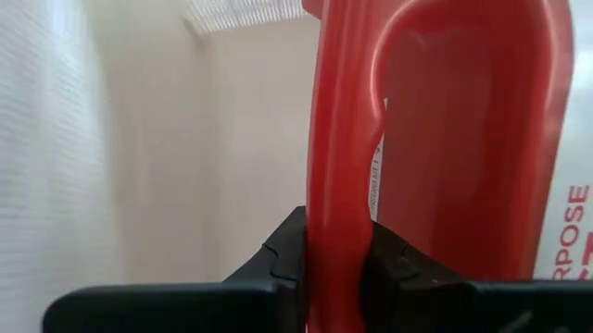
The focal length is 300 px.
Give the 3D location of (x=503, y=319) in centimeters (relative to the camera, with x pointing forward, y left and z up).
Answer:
(3.7, -2.5, -1.9)

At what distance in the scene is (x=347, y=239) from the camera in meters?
0.075

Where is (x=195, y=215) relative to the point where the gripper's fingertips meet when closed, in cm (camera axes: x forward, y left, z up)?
(13.9, 9.9, -2.4)

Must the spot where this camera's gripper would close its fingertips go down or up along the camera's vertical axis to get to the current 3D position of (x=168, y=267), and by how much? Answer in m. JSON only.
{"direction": "down", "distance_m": 0.063}

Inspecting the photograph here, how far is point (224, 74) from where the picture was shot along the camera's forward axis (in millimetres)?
286

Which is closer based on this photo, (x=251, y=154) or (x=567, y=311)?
(x=567, y=311)

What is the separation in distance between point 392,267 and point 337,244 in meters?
0.015

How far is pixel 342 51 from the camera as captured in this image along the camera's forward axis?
66 mm

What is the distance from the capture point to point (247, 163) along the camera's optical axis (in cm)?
25.8

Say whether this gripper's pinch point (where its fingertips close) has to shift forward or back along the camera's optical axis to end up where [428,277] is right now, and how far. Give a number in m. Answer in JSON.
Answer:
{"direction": "back", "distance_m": 0.050}

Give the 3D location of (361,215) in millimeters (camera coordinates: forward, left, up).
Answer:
(74, -14, -12)

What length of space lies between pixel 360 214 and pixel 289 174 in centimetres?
18.2

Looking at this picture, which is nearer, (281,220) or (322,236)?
(322,236)

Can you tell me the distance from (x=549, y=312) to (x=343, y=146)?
4.6 centimetres

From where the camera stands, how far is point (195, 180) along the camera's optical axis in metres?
0.257

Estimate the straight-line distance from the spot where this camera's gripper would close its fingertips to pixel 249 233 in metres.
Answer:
0.148

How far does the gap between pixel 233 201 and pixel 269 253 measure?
0.187 m

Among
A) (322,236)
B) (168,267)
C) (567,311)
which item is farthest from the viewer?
(168,267)

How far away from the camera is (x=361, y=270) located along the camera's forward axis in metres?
0.077

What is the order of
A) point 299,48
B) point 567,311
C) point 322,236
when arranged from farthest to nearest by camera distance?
point 299,48
point 322,236
point 567,311

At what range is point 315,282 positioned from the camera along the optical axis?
7.8 centimetres

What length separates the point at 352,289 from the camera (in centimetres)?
7.7

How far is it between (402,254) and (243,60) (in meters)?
0.264

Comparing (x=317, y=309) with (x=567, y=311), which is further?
(x=317, y=309)

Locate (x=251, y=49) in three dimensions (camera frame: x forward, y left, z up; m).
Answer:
(0.294, 0.051, 0.113)

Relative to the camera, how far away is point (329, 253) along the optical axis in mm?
76

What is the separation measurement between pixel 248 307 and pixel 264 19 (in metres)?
0.315
